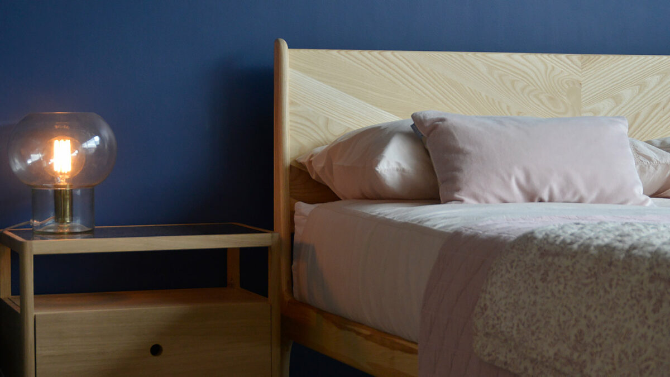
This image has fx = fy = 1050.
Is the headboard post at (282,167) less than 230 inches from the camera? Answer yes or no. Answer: Yes
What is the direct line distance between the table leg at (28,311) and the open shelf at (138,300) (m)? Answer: Straight line: 0.263 meters.
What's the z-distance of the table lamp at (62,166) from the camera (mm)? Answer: Roughly 2212 millimeters from the viewpoint.
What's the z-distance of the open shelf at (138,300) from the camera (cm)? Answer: The camera is 225.4 centimeters from the open shelf at (138,300).
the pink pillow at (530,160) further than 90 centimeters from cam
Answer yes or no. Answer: Yes
